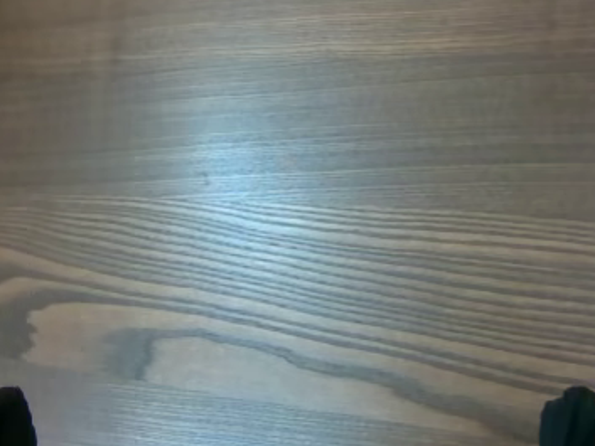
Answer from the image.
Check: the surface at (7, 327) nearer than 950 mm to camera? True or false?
True

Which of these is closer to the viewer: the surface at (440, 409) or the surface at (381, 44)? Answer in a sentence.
Out of the surface at (440, 409) and the surface at (381, 44), closest to the camera is the surface at (440, 409).

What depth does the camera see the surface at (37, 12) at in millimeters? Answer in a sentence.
The photo places the surface at (37, 12) at a depth of 542 mm.

